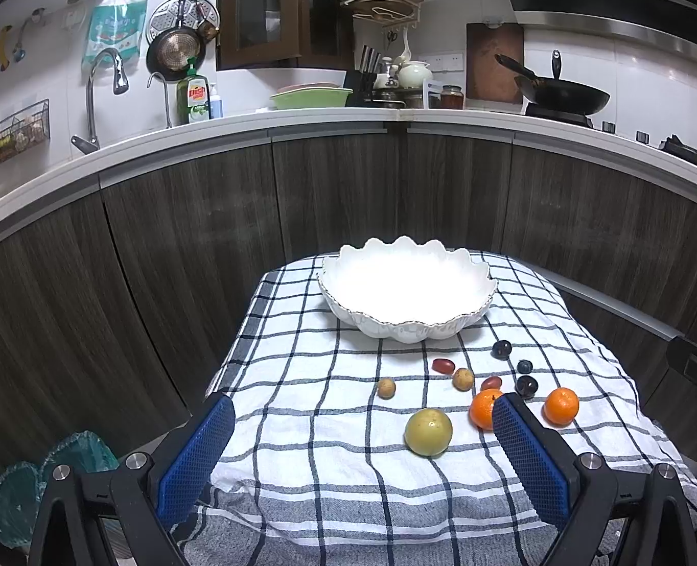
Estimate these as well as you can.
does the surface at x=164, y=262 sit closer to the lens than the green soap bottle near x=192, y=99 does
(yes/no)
yes
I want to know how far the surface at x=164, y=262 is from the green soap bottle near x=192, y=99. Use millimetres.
~631 mm
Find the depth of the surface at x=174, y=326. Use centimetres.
~64.2 cm
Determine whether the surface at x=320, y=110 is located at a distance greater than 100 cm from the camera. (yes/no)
no
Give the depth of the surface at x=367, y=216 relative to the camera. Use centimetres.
~94.9 cm
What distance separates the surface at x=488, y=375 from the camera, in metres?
~0.360 m
